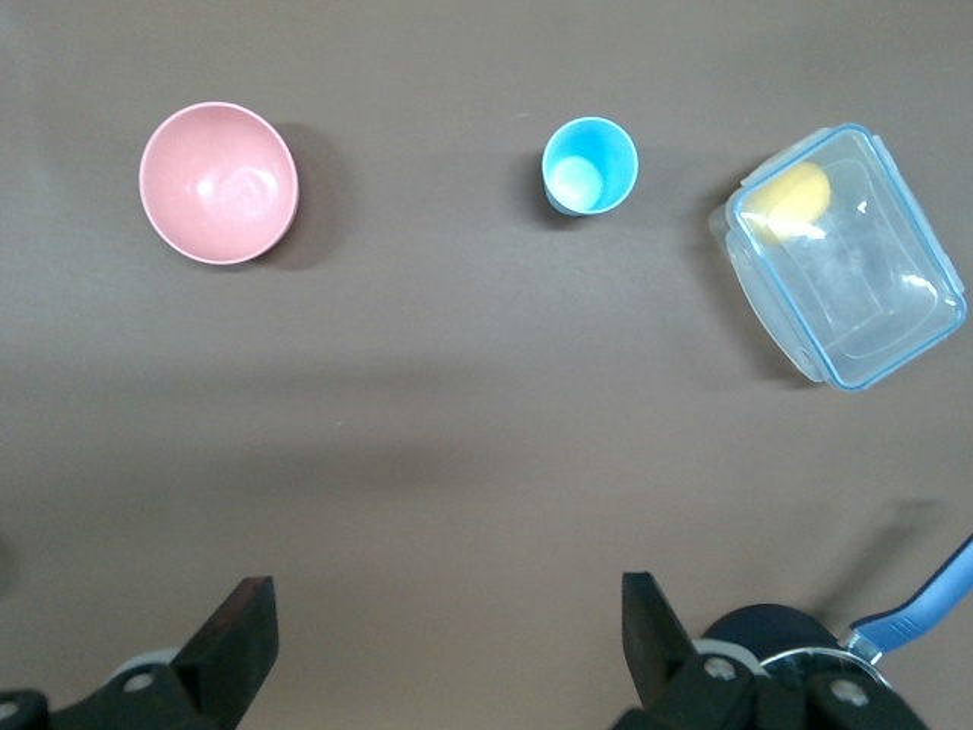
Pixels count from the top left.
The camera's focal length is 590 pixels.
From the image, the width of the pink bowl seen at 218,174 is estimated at five inches.
